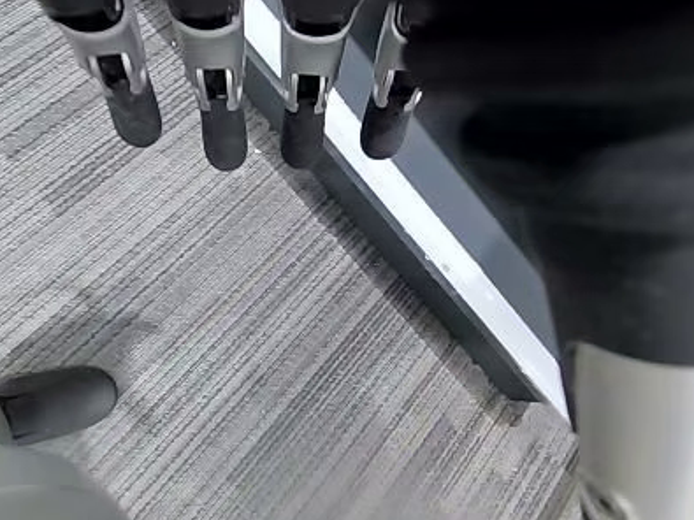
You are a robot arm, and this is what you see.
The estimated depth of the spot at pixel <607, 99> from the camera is 5.5 centimeters.
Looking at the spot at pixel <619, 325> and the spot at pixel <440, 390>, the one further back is the spot at pixel <440, 390>.
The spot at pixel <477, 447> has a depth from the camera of 70.8 centimeters.
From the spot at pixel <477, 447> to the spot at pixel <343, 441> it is 18.4 centimeters.
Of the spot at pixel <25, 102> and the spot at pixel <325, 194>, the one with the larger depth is the spot at pixel <325, 194>.
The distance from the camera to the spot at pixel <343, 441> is 62.8 centimeters.
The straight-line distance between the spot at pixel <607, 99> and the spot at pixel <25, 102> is 60.1 centimeters.
